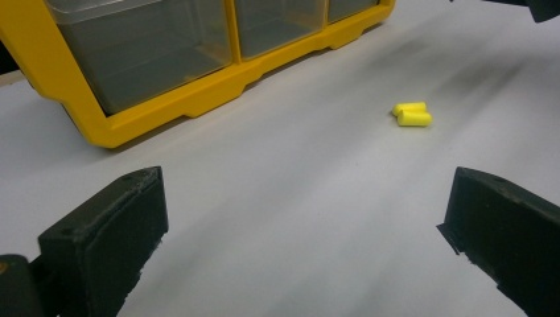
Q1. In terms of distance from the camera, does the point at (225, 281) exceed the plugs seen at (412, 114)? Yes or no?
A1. No.

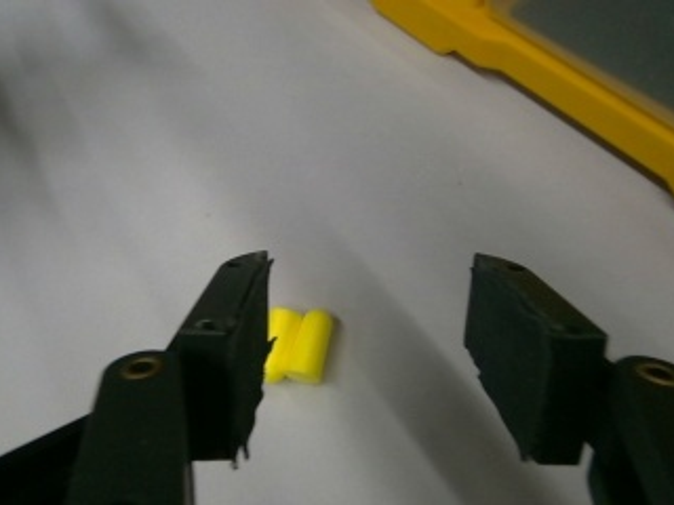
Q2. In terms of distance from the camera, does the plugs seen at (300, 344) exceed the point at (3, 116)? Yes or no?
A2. No.

